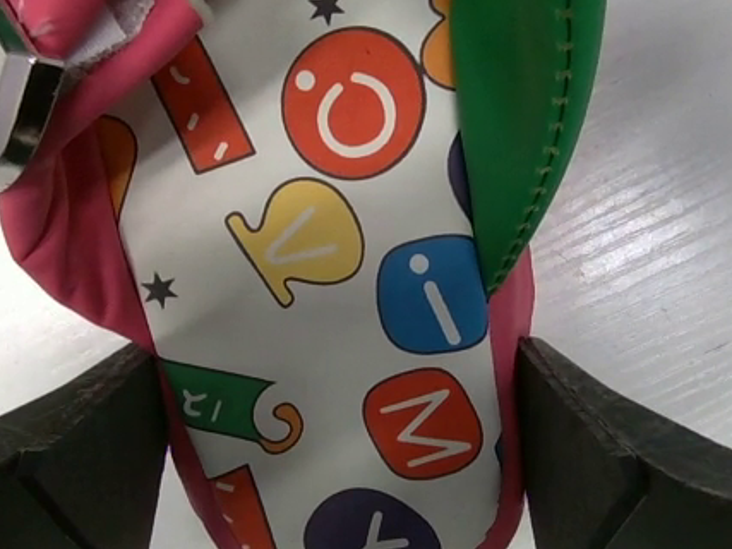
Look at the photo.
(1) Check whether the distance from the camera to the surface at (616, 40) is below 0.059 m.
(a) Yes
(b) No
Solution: (b) No
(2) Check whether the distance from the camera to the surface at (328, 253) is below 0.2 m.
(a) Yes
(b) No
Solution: (a) Yes
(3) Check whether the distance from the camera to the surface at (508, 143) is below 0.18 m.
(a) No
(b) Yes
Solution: (b) Yes
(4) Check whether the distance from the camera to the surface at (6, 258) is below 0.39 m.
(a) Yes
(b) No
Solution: (a) Yes
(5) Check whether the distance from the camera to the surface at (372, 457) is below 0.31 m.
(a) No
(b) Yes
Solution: (b) Yes
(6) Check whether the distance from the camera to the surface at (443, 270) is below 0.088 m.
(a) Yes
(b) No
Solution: (b) No
